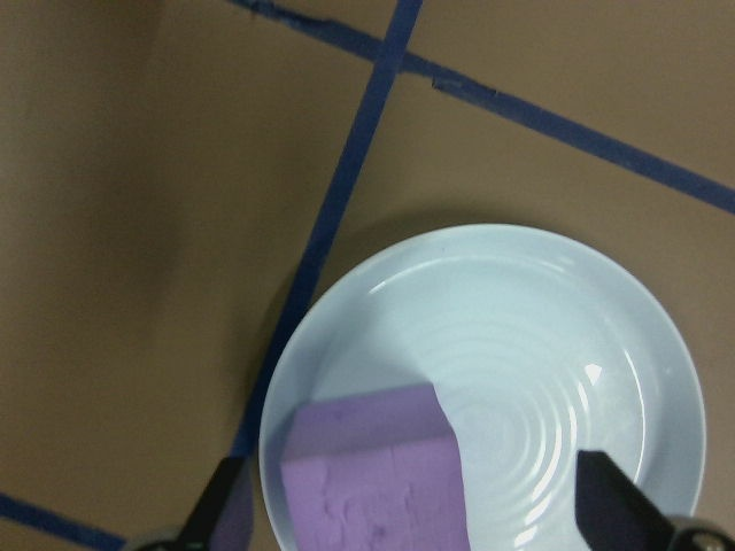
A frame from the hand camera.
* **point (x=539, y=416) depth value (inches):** 9.6
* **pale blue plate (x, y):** (x=598, y=299)
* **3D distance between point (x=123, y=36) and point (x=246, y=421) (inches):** 7.0
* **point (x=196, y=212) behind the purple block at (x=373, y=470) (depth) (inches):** 2.0
